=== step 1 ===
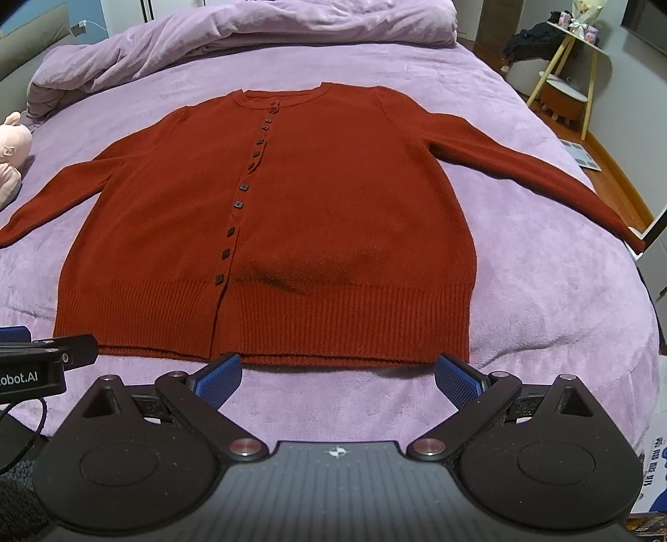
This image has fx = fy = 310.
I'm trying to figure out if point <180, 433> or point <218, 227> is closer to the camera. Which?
point <180, 433>
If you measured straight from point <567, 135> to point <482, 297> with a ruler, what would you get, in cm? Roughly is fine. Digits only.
208
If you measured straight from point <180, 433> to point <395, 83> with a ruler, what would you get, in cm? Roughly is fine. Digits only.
66
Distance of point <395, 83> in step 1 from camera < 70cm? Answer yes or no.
yes
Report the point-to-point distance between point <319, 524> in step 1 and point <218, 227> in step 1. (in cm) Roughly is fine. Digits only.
30
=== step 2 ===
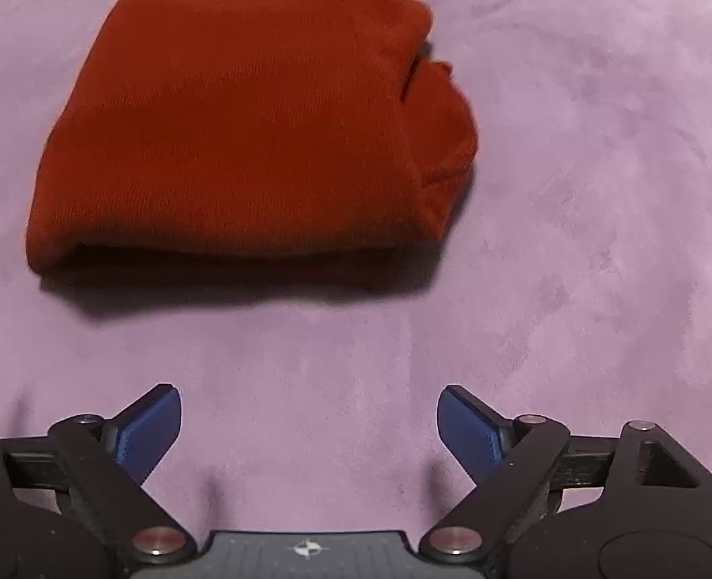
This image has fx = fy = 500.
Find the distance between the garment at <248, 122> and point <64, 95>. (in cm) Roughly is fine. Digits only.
22
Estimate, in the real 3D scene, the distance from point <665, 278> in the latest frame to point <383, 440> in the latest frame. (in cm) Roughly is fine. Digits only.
16
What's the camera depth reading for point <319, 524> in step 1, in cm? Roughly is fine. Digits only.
4
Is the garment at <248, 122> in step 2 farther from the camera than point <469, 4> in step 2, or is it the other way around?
point <469, 4> in step 2
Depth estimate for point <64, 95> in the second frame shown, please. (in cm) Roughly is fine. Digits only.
33
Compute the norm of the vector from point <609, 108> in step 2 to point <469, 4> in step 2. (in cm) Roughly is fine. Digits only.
14
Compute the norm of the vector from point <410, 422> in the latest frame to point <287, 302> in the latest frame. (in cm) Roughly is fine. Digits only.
8
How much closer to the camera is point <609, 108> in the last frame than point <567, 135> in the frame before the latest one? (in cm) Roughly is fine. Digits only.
118
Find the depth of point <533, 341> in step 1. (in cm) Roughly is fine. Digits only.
24
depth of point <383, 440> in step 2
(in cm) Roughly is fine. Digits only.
20
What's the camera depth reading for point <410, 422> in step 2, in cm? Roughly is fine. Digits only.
20
